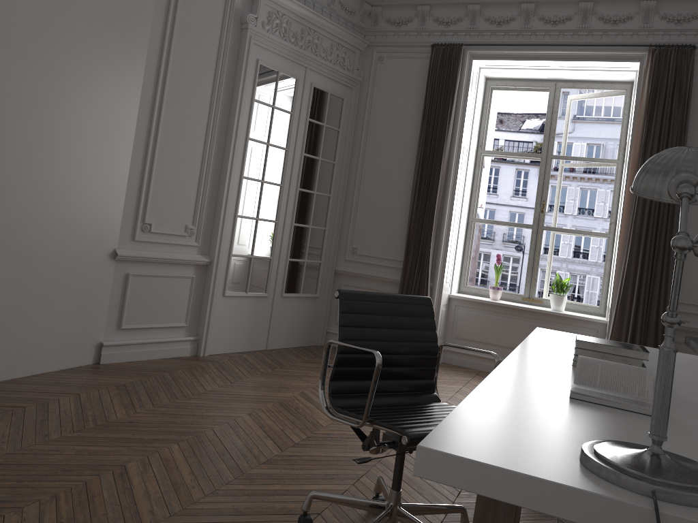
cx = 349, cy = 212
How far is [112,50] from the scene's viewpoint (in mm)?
4063

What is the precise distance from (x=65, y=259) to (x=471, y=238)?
4120 millimetres

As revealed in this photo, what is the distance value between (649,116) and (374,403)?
4.10 metres

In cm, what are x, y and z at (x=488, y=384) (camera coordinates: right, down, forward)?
(42, 52, 181)

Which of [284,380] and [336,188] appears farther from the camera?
[336,188]

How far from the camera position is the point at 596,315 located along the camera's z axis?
5.88m

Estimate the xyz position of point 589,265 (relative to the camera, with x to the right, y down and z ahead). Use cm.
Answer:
(344, 75, 859)

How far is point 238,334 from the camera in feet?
17.1

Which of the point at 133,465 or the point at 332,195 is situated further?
the point at 332,195

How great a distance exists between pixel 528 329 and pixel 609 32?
9.32 ft

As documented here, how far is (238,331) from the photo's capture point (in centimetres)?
522

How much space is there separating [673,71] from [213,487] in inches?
189

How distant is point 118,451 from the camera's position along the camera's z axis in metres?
2.78

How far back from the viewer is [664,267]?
196 inches

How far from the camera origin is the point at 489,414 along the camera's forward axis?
4.81ft

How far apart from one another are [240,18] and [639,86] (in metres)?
3.49

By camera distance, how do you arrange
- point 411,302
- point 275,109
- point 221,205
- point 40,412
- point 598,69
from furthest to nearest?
point 598,69, point 275,109, point 221,205, point 40,412, point 411,302

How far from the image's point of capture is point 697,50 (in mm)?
5150

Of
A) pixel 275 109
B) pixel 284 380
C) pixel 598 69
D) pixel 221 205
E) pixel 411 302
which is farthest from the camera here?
pixel 598 69

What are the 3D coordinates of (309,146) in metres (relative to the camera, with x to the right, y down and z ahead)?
(-0.37, -0.63, 5.73)

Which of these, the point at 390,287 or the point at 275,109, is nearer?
the point at 275,109

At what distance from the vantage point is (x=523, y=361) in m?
2.29

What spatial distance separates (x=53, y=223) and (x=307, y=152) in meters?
2.50
